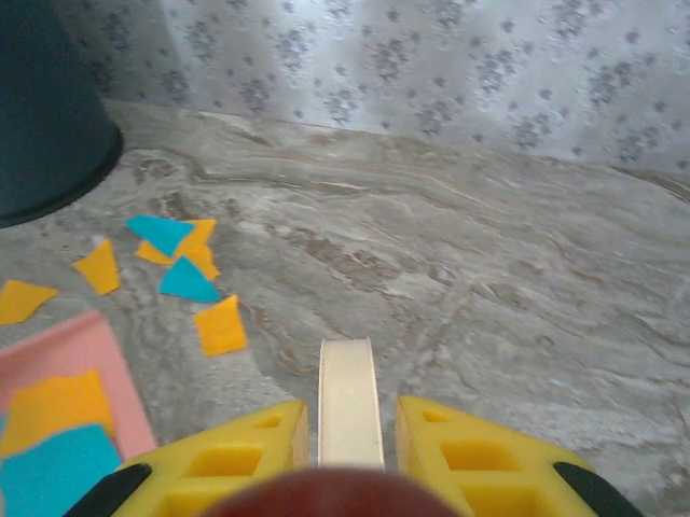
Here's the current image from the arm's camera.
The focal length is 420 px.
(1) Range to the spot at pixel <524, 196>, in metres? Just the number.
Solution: 0.469
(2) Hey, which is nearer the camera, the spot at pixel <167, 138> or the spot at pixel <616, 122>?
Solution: spot at pixel <616, 122>
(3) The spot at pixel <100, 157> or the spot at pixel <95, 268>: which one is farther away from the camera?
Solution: spot at pixel <100, 157>
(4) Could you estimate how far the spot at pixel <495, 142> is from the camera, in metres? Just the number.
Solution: 0.517
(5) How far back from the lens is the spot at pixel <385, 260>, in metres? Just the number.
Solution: 0.412
